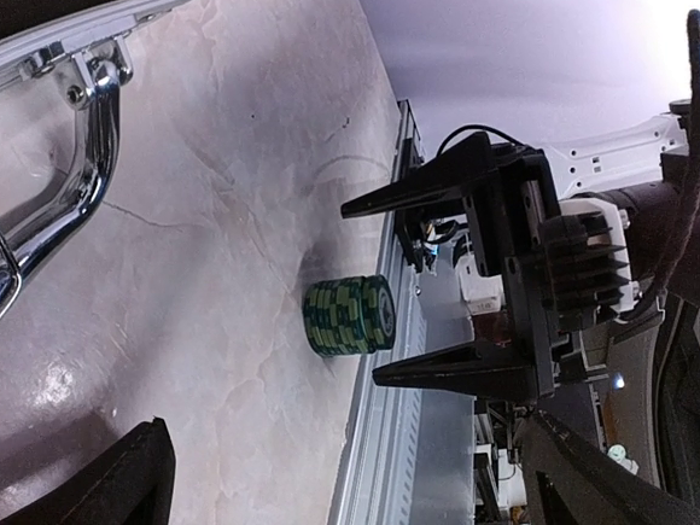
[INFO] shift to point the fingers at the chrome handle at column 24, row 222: 72 mm left; 55 mm up
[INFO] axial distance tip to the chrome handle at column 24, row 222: 9 mm
